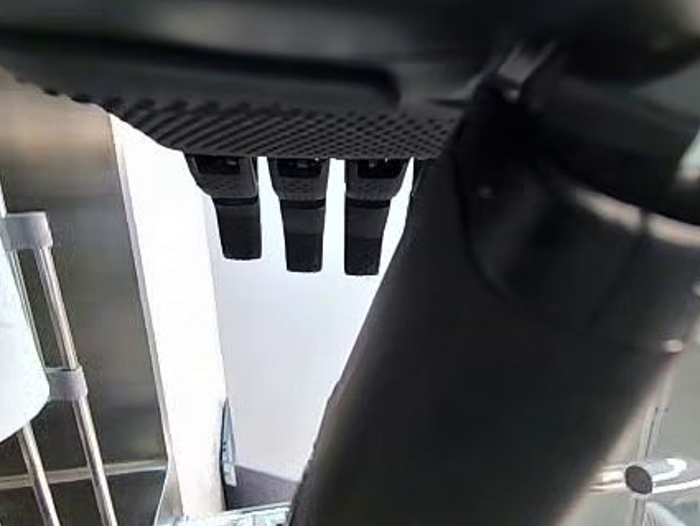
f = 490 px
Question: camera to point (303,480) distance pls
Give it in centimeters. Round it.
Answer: approx. 8 centimeters

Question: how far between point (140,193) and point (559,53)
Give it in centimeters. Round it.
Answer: approx. 47 centimeters

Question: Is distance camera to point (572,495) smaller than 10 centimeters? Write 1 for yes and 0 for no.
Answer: 1

